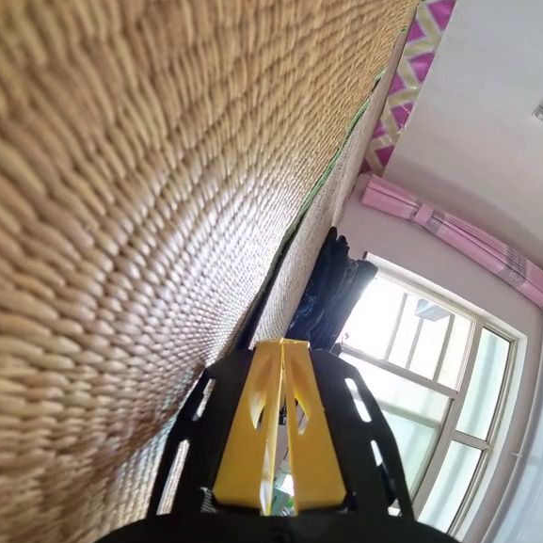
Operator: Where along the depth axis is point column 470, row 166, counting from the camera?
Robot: About 94.4 in
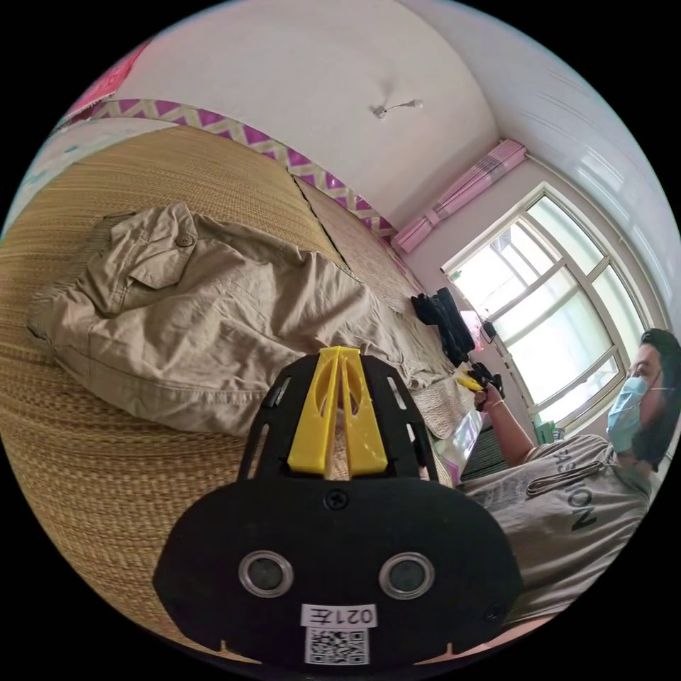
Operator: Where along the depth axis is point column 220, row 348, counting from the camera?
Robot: About 11.4 in
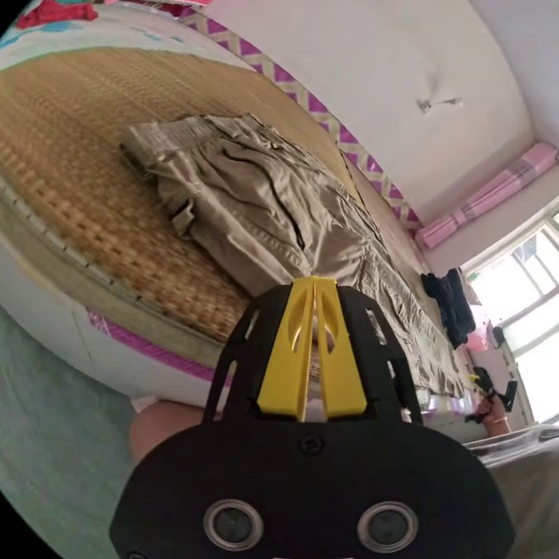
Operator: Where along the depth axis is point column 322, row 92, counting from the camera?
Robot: About 81.5 in
